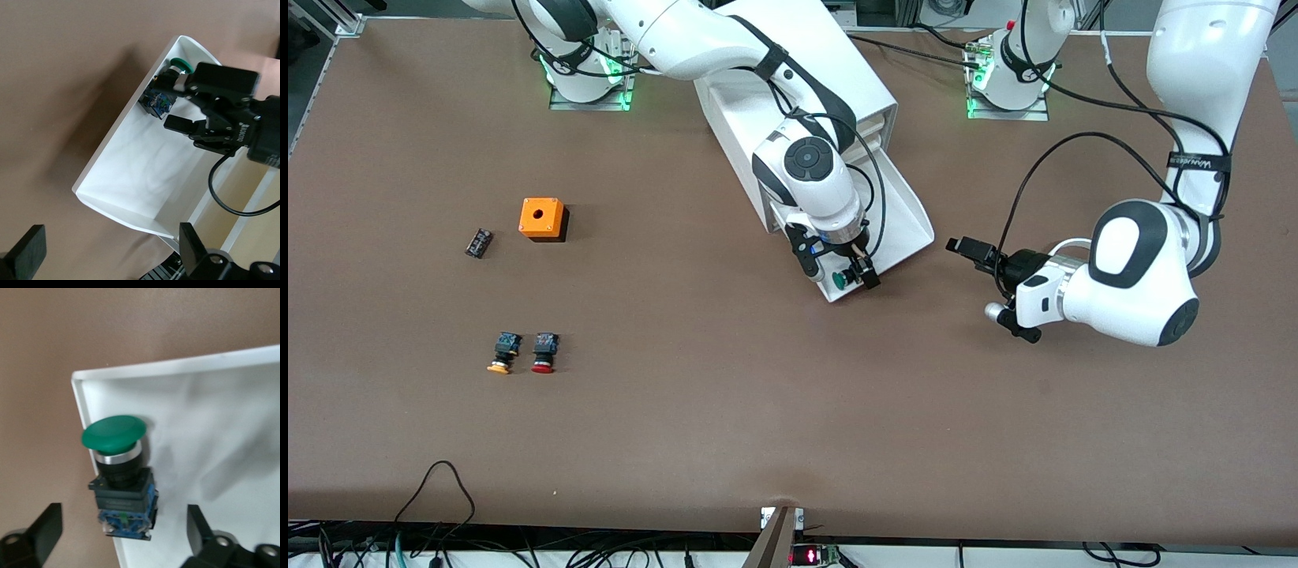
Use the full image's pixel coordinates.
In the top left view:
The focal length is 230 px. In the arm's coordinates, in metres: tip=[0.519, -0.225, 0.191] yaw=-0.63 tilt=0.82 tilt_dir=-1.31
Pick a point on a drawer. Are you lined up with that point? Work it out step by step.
Drawer: pixel (138, 169)
Where the gripper would land if lowered vertically: (22, 129)
Gap right in the image ≈ 0.146 m
Gap up in the image ≈ -0.105 m
Image right, in the arm's axes = (cos(yaw), sin(yaw)) = (cos(-0.63), sin(-0.63)) = (0.808, -0.589)
Image up, in the arm's axes = (-sin(yaw), cos(yaw)) = (0.589, 0.808)
Move = gap right * image right + gap up * image up = 0.146 * (0.808, -0.589) + (-0.105) * (0.589, 0.808) = (0.056, -0.171) m
Goal = tip + move = (0.519, -0.225) + (0.056, -0.171) = (0.575, -0.396) m
Length of the move = sqrt(0.056^2 + (-0.171)^2) = 0.180 m
Lined up (within 0.02 m)? 0.180 >= 0.02, so no
